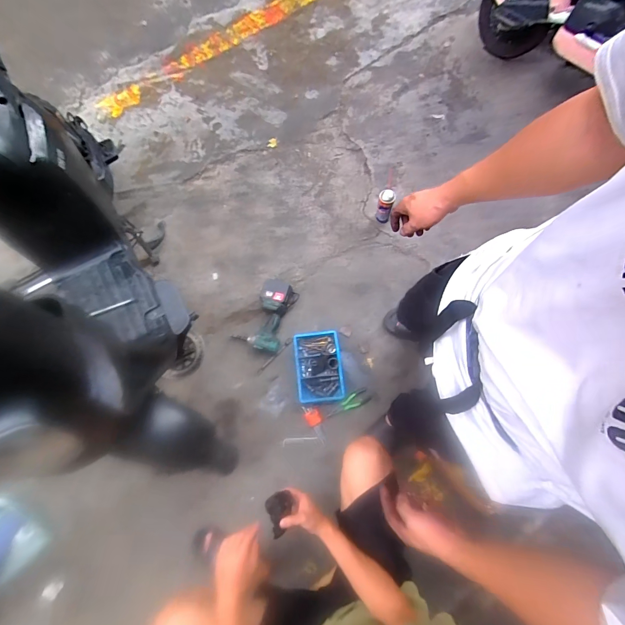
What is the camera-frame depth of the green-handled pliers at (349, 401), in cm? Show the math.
Edge pixels: (325, 416), (372, 393)
Actual span parallel to the image plane ~ 19.7 cm
Span in the image = sqrt((372 - 325)**2 + (416 - 393)**2) = 52 px
Focal length ~ 360 px
Depth = focal length * actual span / span in the image = 360 * 19.7 / 52 = 136.4 cm
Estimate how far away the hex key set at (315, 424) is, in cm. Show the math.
Edge pixels: (308, 407), (323, 442)
Actual span parallel to the image plane ~ 14.5 cm
Span in the image = sqrt((323 - 308)**2 + (442 - 407)**2) = 38 px
Depth = focal length * actual span / span in the image = 360 * 14.5 / 38 = 137.4 cm
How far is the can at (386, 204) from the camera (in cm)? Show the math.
Edge pixels: (390, 188), (378, 222)
Actual span parallel to the image plane ~ 14.9 cm
Span in the image = sqrt((390 - 378)**2 + (222 - 188)**2) = 36 px
Depth = focal length * actual span / span in the image = 360 * 14.9 / 36 = 149.0 cm
